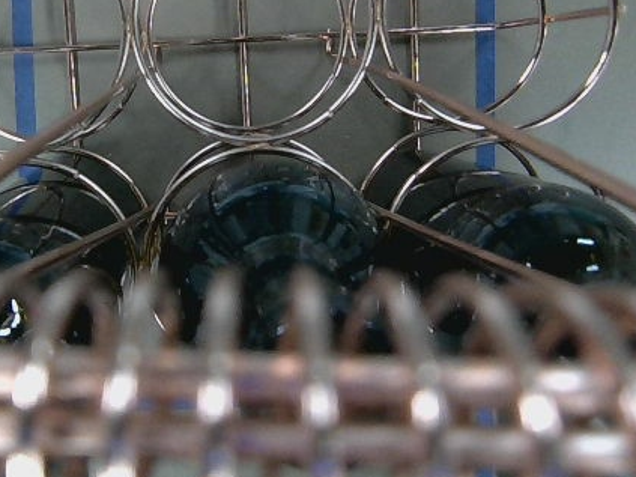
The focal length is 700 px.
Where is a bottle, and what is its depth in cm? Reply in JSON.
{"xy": [269, 214], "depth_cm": 19.1}
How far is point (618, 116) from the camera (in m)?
0.362
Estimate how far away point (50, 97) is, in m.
0.356
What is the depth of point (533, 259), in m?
0.198
